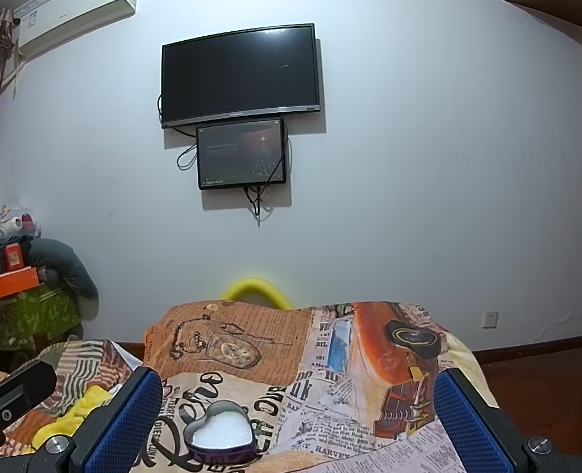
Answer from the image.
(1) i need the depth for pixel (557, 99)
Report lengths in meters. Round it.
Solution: 1.37 meters
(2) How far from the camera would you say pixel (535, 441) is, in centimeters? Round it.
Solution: 6 centimeters
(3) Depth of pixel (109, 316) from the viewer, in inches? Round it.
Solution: 67 inches
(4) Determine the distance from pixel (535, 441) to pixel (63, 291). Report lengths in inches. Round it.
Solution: 78 inches
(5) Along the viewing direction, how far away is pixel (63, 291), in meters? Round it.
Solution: 1.55 meters
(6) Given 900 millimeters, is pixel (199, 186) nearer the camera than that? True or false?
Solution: false
